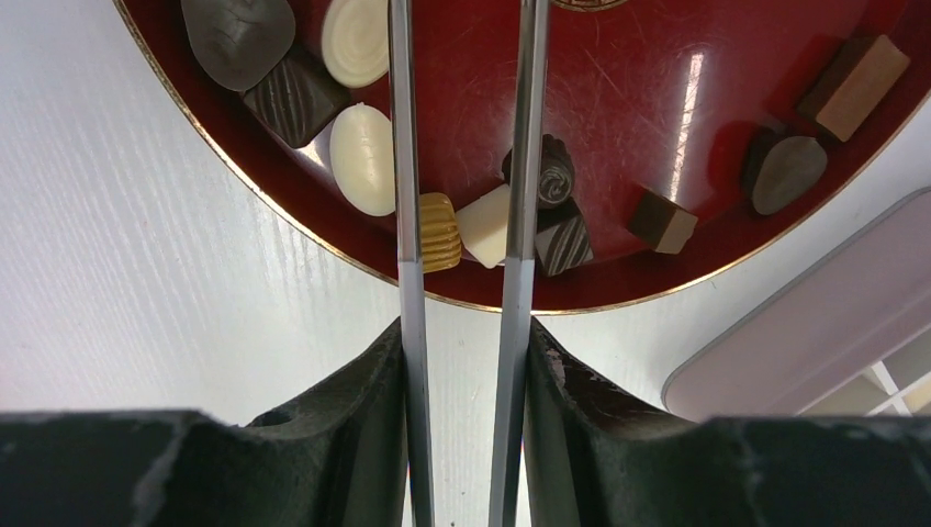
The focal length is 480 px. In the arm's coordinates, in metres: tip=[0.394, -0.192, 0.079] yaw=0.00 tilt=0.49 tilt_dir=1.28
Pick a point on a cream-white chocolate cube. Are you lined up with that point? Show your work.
Cream-white chocolate cube: pixel (483, 216)
Where the gripper would land: (451, 272)
Error right in the image ~ 0.014 m
Error up in the image ~ 0.019 m
Image right, in the arm's axes = (cos(yaw), sin(yaw)) = (cos(0.00), sin(0.00)) = (1.000, 0.000)
Image up, in the arm's axes = (-sin(yaw), cos(yaw)) = (0.000, 1.000)
Move = error right * image right + error up * image up = 0.014 * (1.000, 0.000) + 0.019 * (0.000, 1.000) = (0.014, 0.019) m
Target = tip + move = (0.394, -0.192) + (0.014, 0.019) = (0.408, -0.173) m
Length of the move = sqrt(0.014**2 + 0.019**2) = 0.024 m
Lined up (within 0.02 m)? 0.024 >= 0.02, so no
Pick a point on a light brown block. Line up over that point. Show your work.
Light brown block: pixel (867, 66)
Where the gripper would land: (451, 272)
Error right in the image ~ 0.166 m
Error up in the image ~ 0.073 m
Image right, in the arm's axes = (cos(yaw), sin(yaw)) = (cos(0.00), sin(0.00)) = (1.000, 0.000)
Image up, in the arm's axes = (-sin(yaw), cos(yaw)) = (0.000, 1.000)
Move = error right * image right + error up * image up = 0.166 * (1.000, 0.000) + 0.073 * (0.000, 1.000) = (0.166, 0.073) m
Target = tip + move = (0.394, -0.192) + (0.166, 0.073) = (0.560, -0.119) m
Length of the move = sqrt(0.166**2 + 0.073**2) = 0.181 m
Lined up before moving (within 0.02 m)? 0.181 >= 0.02, so no
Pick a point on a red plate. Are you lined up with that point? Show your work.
Red plate: pixel (676, 71)
Where the gripper would land: (451, 272)
Error right in the image ~ 0.095 m
Error up in the image ~ 0.071 m
Image right, in the arm's axes = (cos(yaw), sin(yaw)) = (cos(0.00), sin(0.00)) = (1.000, 0.000)
Image up, in the arm's axes = (-sin(yaw), cos(yaw)) = (0.000, 1.000)
Move = error right * image right + error up * image up = 0.095 * (1.000, 0.000) + 0.071 * (0.000, 1.000) = (0.095, 0.071) m
Target = tip + move = (0.394, -0.192) + (0.095, 0.071) = (0.489, -0.121) m
Length of the move = sqrt(0.095**2 + 0.071**2) = 0.119 m
Lined up (within 0.02 m)? 0.119 >= 0.02, so no
